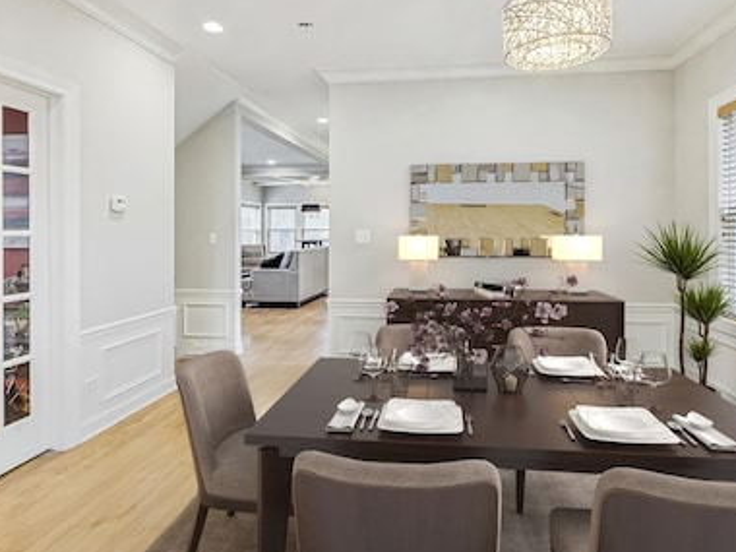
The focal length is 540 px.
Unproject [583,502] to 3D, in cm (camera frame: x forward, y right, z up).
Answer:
(257, 105, -110)

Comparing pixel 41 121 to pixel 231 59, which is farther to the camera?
pixel 231 59

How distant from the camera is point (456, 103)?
4.72 m

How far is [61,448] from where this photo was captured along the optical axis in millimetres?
3331

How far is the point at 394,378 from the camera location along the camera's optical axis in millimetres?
1930

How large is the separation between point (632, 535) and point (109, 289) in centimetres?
344

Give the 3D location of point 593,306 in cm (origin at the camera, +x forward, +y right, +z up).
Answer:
(399, 169, -23)

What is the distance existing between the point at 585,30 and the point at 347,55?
257 centimetres

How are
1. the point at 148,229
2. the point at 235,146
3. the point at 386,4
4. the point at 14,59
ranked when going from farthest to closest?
1. the point at 235,146
2. the point at 148,229
3. the point at 386,4
4. the point at 14,59

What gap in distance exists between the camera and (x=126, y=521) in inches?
99.0

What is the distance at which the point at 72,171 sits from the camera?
10.8ft

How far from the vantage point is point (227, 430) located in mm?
2250

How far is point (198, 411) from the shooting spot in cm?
197

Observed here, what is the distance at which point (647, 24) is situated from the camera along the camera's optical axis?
3.71 metres

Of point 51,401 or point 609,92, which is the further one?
point 609,92

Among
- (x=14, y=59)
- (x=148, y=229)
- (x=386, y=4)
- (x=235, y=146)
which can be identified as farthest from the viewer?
(x=235, y=146)

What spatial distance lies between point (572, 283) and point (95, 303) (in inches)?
140

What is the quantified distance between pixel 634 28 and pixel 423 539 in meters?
3.91

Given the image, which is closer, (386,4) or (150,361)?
(386,4)

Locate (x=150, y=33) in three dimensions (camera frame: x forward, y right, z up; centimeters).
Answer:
(396, -153, 171)

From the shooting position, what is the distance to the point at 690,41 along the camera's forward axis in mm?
3978

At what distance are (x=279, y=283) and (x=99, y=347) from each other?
636 centimetres

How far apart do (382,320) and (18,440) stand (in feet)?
8.93
